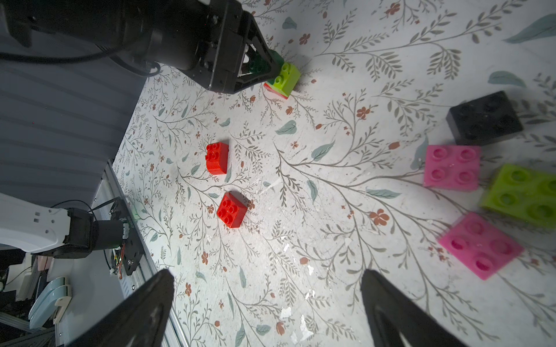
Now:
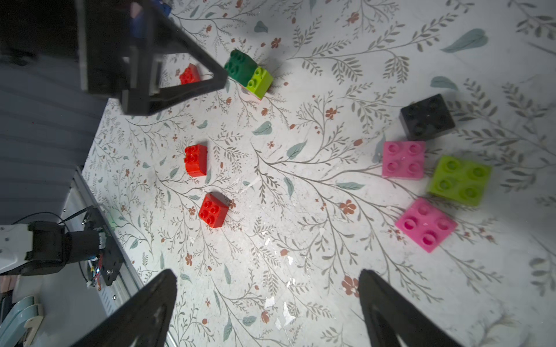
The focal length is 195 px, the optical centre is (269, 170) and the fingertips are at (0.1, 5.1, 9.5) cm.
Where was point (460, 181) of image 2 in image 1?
[529, 195]
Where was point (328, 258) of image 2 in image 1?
[353, 272]
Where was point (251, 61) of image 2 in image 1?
[279, 58]
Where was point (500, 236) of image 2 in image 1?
out of view
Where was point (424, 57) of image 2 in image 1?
[481, 49]
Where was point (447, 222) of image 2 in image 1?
[509, 245]
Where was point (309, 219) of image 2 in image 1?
[333, 227]
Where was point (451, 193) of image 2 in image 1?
[515, 210]
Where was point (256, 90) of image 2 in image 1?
[283, 87]
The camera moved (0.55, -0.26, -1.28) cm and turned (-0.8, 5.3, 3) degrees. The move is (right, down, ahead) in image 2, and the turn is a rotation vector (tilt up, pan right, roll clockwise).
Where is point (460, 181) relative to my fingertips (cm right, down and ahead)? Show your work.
Same point in image 1: (529, 195)
Lens distortion: small
With the camera's turn undone = (529, 195) rotated by (0.8, -5.3, -3) degrees = (485, 178)
Disparity in x = 485 - 460 = 25 px
Pixels from centre = 485 - 269 = 216 px
Depth = (focal length * move right - pixels from centre * move ahead) / disparity = (195 * 0.55 - 216 * (-1.28)) / 25 = (107.25 - (-276.48)) / 25 = 383.73 / 25 = 15.3 cm
Right of the camera = (x - centre x) * depth / focal length = (460 - 269) * 15.3 / 195 = 15.0 cm
Down from the camera = (y - centre y) * depth / focal length = (181 - 170) * 15.3 / 195 = 0.9 cm
Offset = (right, down, depth) - fingertips = (15.0, 0.9, 15.3) - (0.1, 5.1, 9.5) = (14.9, -4.2, 5.8) cm
Would the fingertips close on that exact spot? no
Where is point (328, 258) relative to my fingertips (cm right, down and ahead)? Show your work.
Same point in image 1: (353, 272)
Lens distortion: small
With the camera's turn undone = (353, 272) rotated by (0.8, -5.3, -3) degrees = (337, 261)
Disparity in x = 337 - 328 = 9 px, too small to triangulate
Depth ≈ 21.7 cm
Right of the camera ≈ 6.6 cm
Down from the camera ≈ 9.1 cm
Offset = (right, down, depth) - fingertips = (6.6, 9.1, 21.7) - (0.1, 5.1, 9.5) = (6.5, 4.0, 12.2) cm
Would the fingertips close on that exact spot? no
